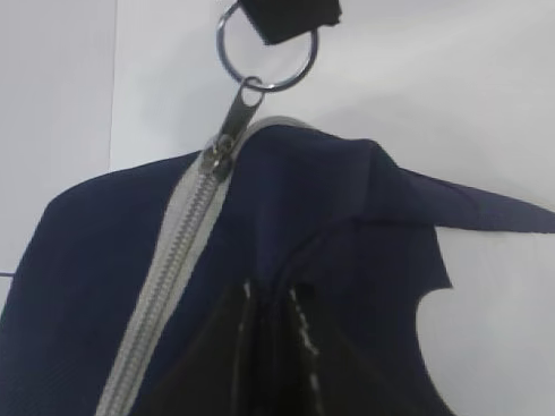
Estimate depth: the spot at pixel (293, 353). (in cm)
9
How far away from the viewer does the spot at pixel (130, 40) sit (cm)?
59
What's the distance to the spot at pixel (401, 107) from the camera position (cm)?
35
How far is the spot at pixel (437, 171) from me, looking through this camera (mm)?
328
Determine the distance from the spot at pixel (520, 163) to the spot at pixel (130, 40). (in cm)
44
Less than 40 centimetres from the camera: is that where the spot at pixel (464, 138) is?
Yes.
